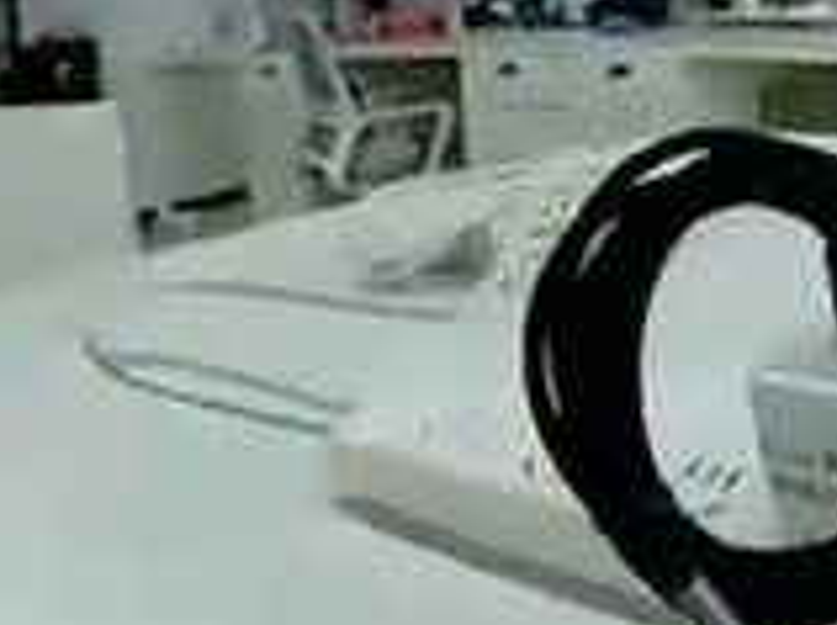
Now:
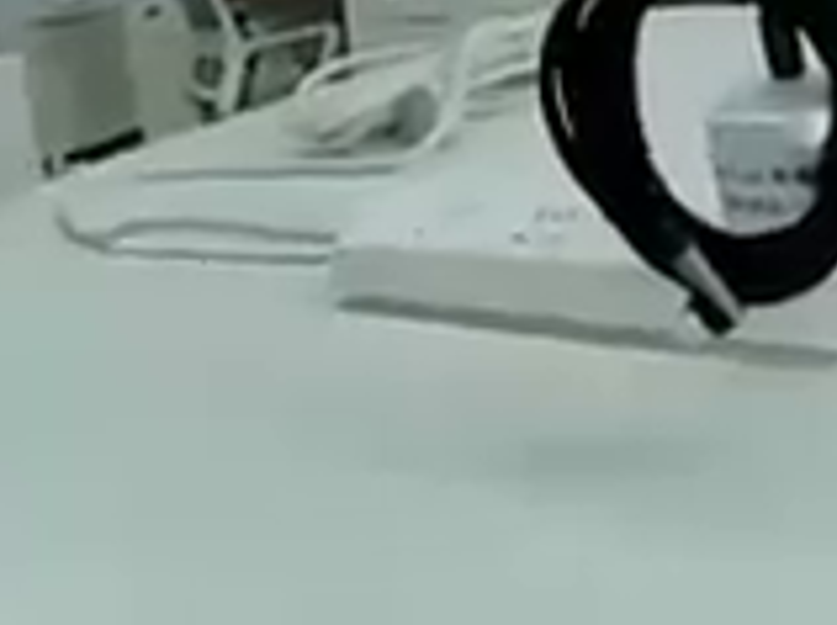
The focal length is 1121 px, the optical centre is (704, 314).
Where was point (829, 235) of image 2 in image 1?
out of view
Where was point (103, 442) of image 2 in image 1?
out of view
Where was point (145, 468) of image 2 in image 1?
out of view
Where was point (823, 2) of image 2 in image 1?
out of view
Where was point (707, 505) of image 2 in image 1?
out of view
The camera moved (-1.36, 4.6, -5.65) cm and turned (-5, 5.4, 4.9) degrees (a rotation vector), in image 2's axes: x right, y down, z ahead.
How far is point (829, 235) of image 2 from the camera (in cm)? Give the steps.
Match in image 1: out of view, so can't triangulate
Estimated depth: about 29.1 cm
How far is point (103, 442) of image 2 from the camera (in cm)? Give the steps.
Match in image 1: out of view, so can't triangulate
Estimated depth: about 30.1 cm
